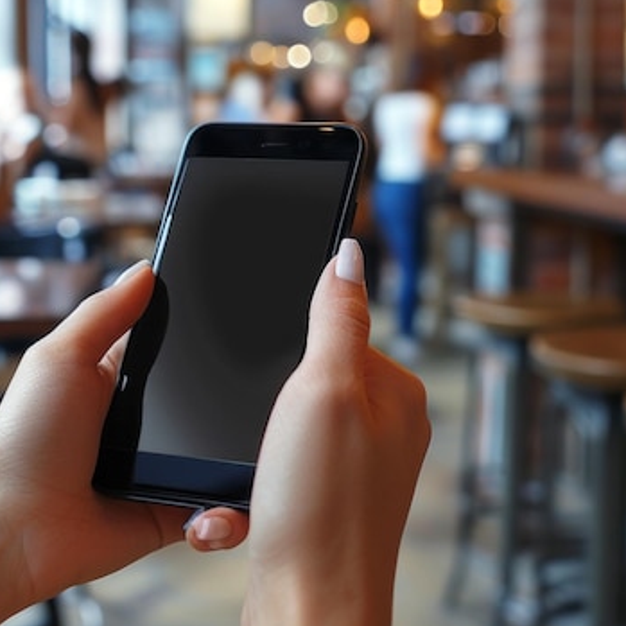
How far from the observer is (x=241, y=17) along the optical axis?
16101 millimetres

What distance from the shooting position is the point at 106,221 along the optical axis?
4.48m

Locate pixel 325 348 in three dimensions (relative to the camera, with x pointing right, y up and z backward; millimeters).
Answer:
(7, -20, -659)

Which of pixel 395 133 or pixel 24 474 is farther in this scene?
pixel 395 133

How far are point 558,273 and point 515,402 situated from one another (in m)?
1.12

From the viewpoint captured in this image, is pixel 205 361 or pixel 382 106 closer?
pixel 205 361

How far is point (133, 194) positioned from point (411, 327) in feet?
5.29

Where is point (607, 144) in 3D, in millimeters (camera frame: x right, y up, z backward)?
(953, 548, -3917)

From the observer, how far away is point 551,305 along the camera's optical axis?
2.78 m

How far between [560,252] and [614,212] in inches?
48.6

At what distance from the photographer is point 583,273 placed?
3764 millimetres

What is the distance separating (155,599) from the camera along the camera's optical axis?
3.12 metres

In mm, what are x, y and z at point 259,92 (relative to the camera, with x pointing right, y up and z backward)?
(-360, 1479, -7969)

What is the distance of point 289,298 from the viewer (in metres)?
0.75

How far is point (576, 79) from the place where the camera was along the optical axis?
408cm

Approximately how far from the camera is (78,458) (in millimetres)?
761

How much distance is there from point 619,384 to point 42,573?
1.57 meters

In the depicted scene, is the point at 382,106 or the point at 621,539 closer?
the point at 621,539

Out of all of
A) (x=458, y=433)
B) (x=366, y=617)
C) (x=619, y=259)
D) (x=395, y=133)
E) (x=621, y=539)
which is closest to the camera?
(x=366, y=617)

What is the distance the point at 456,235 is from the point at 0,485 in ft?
20.5

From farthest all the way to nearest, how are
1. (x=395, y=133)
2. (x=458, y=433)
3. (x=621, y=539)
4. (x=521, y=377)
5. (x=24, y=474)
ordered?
(x=395, y=133), (x=458, y=433), (x=521, y=377), (x=621, y=539), (x=24, y=474)

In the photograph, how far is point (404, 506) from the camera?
2.11 ft

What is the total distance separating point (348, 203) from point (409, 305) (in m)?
5.59
